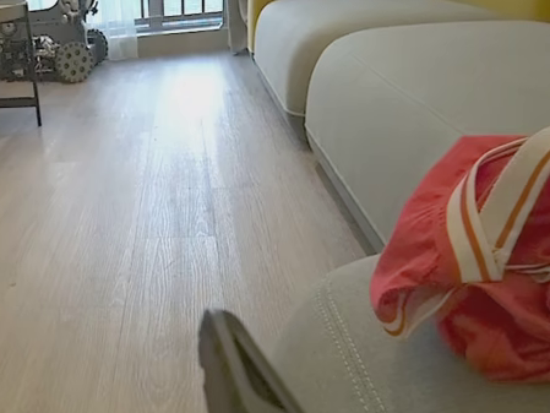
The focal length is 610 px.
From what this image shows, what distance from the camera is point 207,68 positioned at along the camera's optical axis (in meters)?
3.189

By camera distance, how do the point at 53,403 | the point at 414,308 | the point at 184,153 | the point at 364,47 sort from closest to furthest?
the point at 414,308 → the point at 53,403 → the point at 364,47 → the point at 184,153

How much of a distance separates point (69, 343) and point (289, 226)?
2.007 ft

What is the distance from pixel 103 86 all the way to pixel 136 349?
2.198m

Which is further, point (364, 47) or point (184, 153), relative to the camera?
point (184, 153)

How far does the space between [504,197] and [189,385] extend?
2.223 feet

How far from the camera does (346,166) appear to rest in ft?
4.403

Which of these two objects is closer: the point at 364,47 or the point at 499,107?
the point at 499,107

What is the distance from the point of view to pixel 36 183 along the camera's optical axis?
5.575 feet

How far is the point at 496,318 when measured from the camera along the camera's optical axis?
1.166 feet

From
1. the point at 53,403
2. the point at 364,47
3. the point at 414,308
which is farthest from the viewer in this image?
the point at 364,47

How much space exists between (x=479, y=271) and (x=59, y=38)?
318.6cm

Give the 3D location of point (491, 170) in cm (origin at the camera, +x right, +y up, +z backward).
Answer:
(10.3, 1.7, -35.7)

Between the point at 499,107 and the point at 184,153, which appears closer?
the point at 499,107

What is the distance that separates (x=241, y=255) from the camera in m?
1.303

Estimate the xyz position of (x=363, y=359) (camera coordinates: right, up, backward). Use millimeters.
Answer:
(54, -101, -434)

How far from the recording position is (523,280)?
1.114ft

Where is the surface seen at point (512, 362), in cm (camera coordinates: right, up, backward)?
(11.3, -7.8, -35.2)

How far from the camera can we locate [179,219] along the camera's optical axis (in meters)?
1.455

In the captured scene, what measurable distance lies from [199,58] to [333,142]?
221.4 centimetres

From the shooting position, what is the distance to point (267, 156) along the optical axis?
1.884 meters

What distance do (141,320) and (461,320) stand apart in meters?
0.783

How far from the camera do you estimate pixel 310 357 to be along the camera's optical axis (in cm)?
46.8
